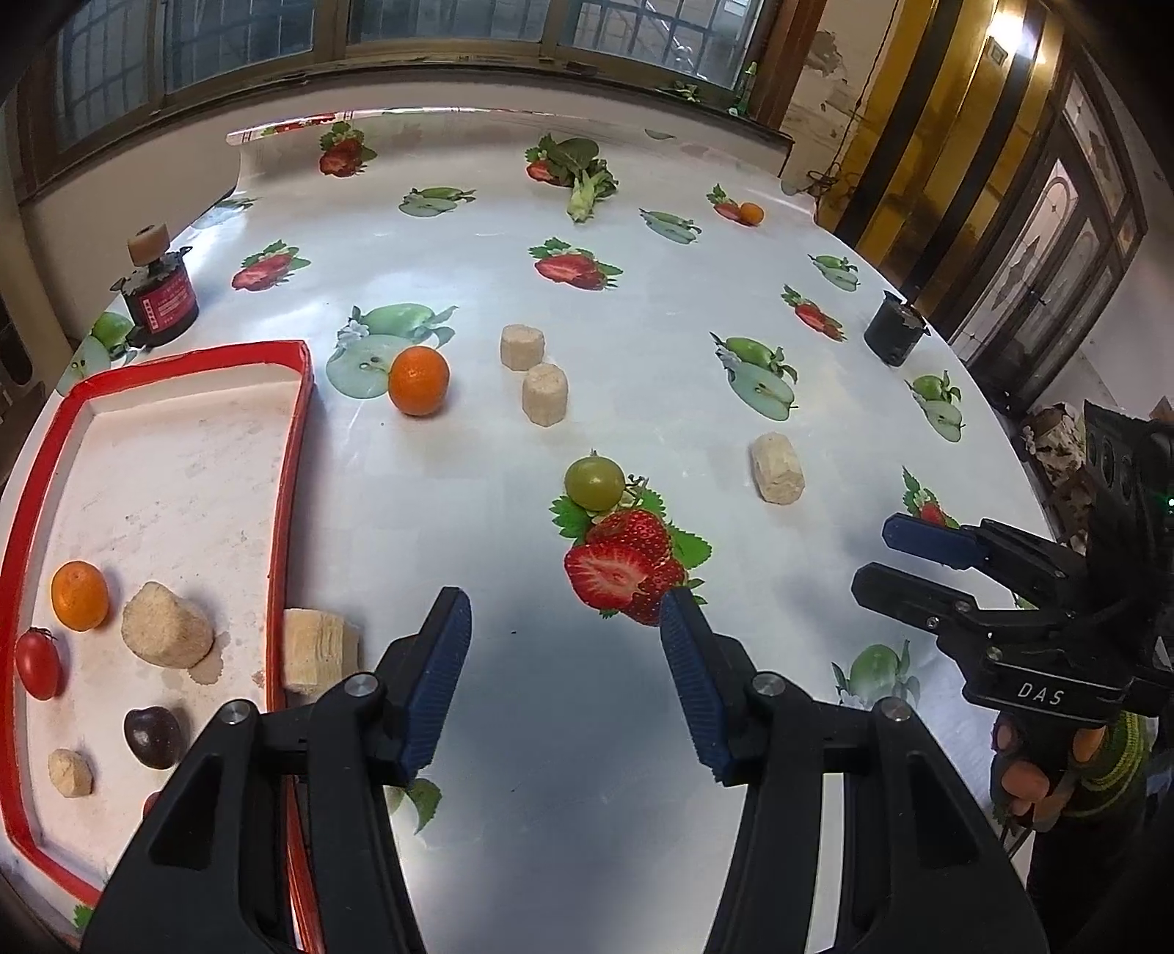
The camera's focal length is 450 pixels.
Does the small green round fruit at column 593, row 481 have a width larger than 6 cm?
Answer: no
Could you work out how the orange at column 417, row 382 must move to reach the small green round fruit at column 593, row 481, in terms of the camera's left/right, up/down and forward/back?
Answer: right: 8.6 cm, down: 4.9 cm, back: 0.4 cm
